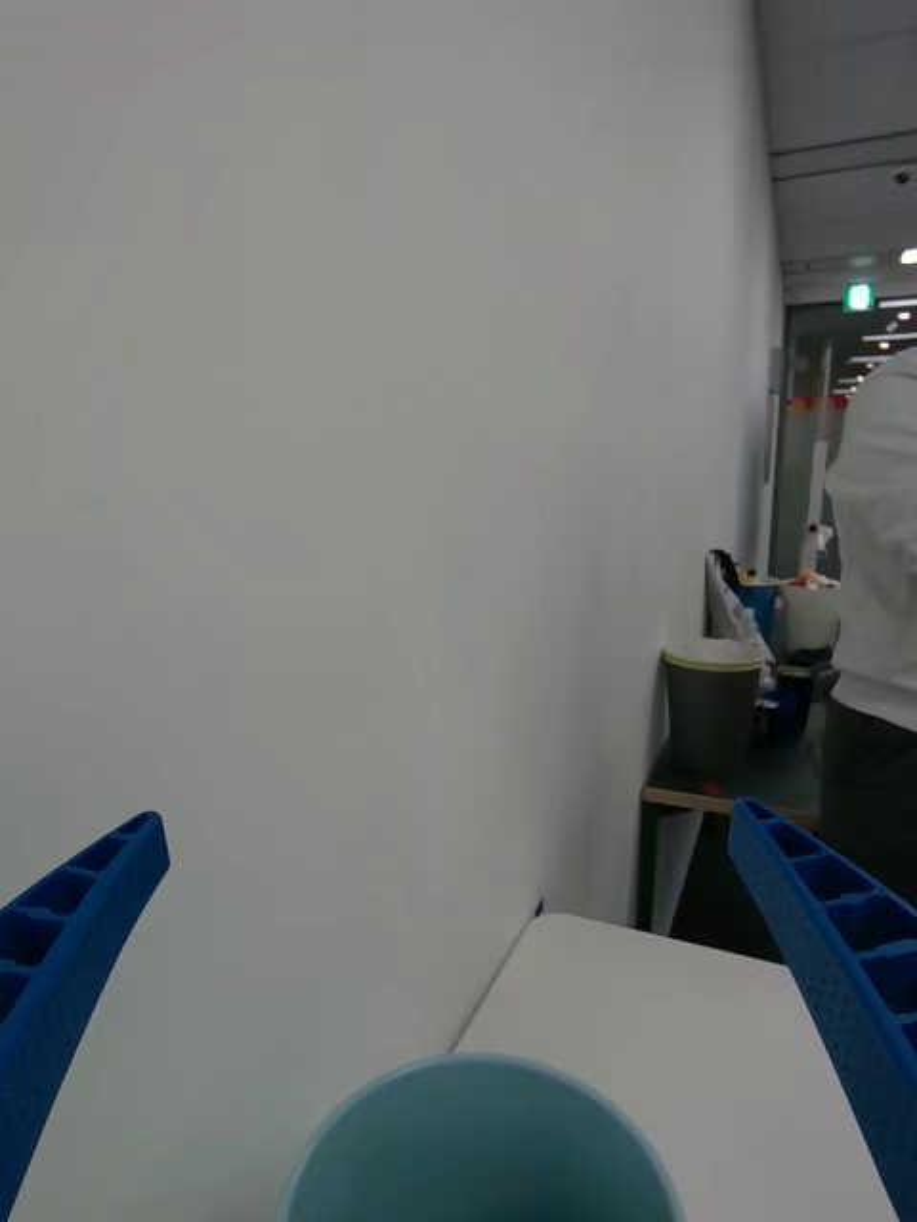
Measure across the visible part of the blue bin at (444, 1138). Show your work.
Actual size ≈ 15.0 cm
Edges: (312, 1138), (642, 1138)
Size in the image = 642 - 312 = 330 px
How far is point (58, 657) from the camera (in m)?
0.28
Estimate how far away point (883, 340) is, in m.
4.04
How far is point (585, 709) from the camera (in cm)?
102.8
